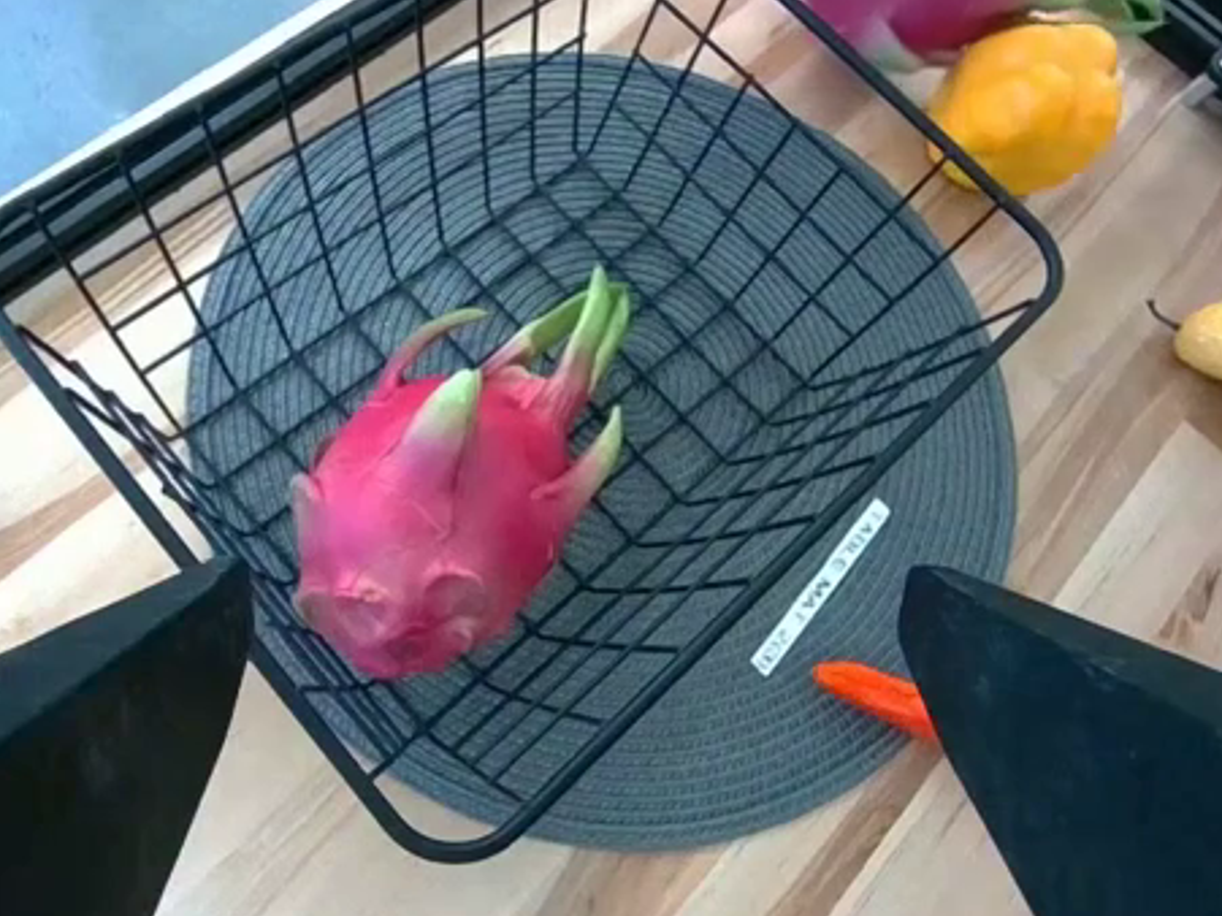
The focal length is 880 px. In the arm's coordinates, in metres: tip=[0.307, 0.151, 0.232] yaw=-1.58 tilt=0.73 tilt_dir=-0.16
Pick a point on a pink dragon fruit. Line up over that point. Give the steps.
Pink dragon fruit: pixel (440, 500)
Where the gripper would land: (461, 732)
Error right in the picture ≈ -0.015 m
Error up in the picture ≈ 0.063 m
Picture right, in the arm's axes = (cos(yaw), sin(yaw)) = (cos(-1.58), sin(-1.58)) = (-0.009, -1.000)
Picture up, in the arm's axes = (-sin(yaw), cos(yaw)) = (1.000, -0.009)
Move = error right × picture right + error up × picture up = -0.015 × (-0.009, -1.000) + 0.063 × (1.000, -0.009) = (0.063, 0.014) m
New position = tip + move = (0.307, 0.151) + (0.063, 0.014) = (0.370, 0.165) m
Length of the move = √(0.063² + 0.014²) = 0.065 m
Already lined up (within 0.02 m)? 0.065 ≥ 0.02, so no
